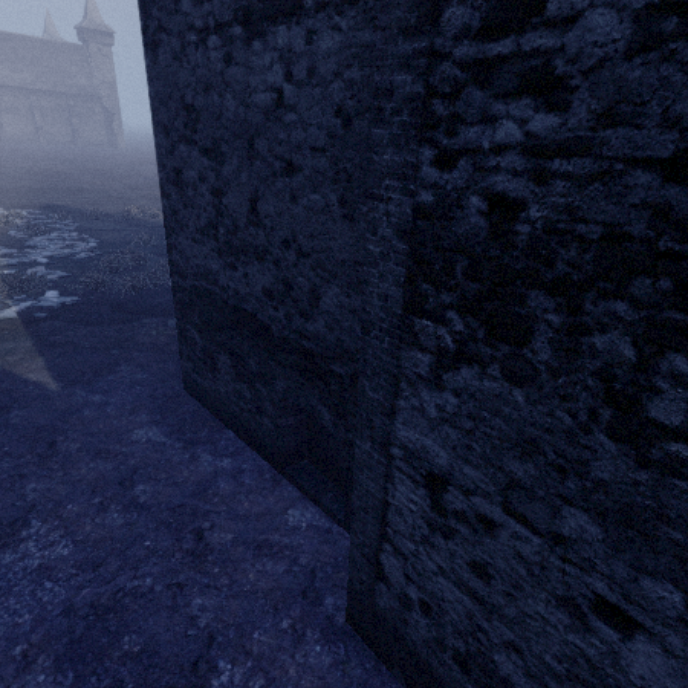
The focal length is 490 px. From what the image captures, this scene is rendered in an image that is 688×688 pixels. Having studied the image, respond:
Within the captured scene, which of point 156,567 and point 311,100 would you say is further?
point 156,567

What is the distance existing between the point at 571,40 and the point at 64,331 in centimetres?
1276

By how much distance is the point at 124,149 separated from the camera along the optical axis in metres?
82.2

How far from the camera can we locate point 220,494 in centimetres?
702

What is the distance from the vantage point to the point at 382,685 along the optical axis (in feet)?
14.6

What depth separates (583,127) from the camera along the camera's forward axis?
2.19 m

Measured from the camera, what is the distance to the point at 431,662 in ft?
13.0

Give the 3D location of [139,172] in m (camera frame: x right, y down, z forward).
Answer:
(-18.79, -15.95, 49.90)

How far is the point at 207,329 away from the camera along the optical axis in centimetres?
822

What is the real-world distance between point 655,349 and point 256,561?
5.22 m

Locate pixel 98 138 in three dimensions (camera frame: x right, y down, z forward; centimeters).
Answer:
(-3568, -3008, 7965)

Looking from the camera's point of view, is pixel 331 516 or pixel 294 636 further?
pixel 331 516

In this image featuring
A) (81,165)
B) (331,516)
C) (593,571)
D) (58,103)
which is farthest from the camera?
(58,103)

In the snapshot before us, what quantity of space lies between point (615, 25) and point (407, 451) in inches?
110

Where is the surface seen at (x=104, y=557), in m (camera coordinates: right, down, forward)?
(-2.77, 2.54, 5.97)

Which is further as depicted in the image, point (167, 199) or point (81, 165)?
point (81, 165)

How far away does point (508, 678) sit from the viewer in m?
3.25

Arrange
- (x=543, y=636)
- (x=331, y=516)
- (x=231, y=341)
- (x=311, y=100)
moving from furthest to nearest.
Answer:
1. (x=231, y=341)
2. (x=331, y=516)
3. (x=311, y=100)
4. (x=543, y=636)

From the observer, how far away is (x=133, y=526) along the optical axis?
6431 millimetres

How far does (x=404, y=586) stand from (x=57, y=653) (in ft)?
11.3

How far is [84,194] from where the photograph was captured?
1316 inches

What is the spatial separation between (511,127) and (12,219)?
25.8 m

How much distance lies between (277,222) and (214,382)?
12.1ft
